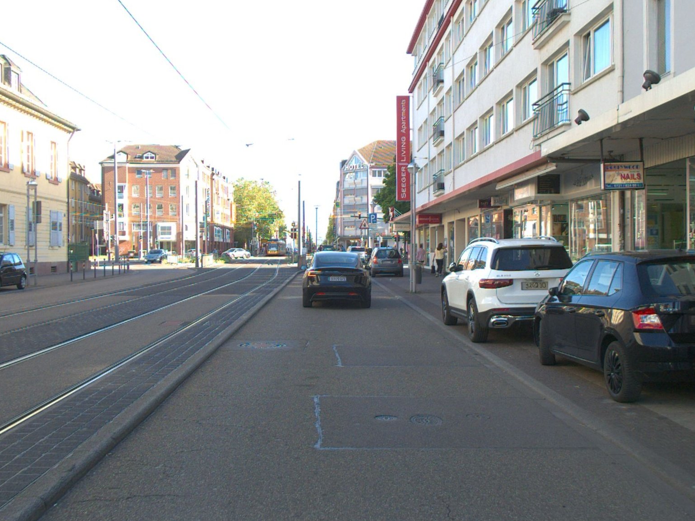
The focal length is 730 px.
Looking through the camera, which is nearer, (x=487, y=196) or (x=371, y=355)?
(x=371, y=355)

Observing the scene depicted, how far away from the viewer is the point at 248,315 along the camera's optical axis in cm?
1573

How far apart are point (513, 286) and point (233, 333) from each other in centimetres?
484

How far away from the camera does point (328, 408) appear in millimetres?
7050

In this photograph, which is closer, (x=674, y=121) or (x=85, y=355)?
(x=85, y=355)

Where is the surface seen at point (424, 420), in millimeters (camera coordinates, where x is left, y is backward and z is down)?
(-701, -6678, 1385)

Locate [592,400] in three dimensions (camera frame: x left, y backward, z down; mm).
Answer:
(-2462, -7398, 1339)

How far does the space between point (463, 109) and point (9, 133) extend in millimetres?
23255

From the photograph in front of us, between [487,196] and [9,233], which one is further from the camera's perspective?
[9,233]

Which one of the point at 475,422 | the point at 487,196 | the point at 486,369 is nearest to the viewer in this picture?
the point at 475,422

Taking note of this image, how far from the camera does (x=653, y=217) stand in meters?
15.8

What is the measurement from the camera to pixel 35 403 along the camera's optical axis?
6.75 metres

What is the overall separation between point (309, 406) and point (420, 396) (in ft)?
3.97

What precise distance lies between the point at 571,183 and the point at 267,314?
8.66 metres

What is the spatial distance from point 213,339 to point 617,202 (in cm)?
1006

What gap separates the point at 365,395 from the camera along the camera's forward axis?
772cm

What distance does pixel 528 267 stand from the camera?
453 inches

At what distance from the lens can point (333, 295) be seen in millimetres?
18635

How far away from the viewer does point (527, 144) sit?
24.2 metres

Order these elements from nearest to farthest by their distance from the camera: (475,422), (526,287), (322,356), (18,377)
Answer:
(475,422), (18,377), (322,356), (526,287)

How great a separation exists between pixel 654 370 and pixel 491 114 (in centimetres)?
2492

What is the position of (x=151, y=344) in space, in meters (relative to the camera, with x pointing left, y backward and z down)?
(2.97, -11.05, 1.20)

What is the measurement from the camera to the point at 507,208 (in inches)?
1083
